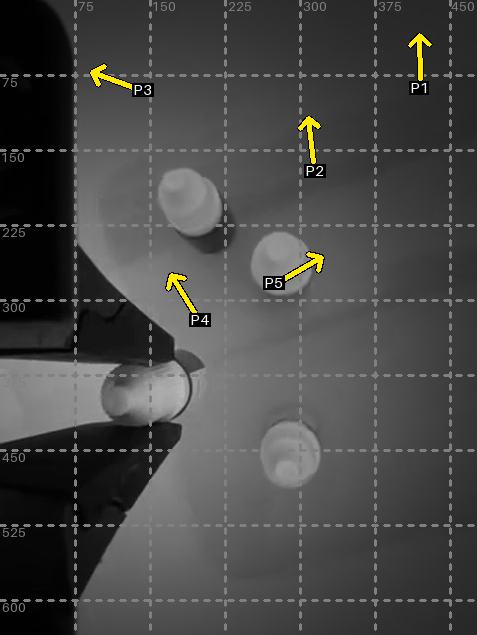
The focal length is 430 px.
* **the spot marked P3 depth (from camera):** 6.9 inches
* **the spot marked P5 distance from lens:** 6.2 inches
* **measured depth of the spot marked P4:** 6.5 inches
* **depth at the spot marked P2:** 6.3 inches
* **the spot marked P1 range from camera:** 6.2 inches
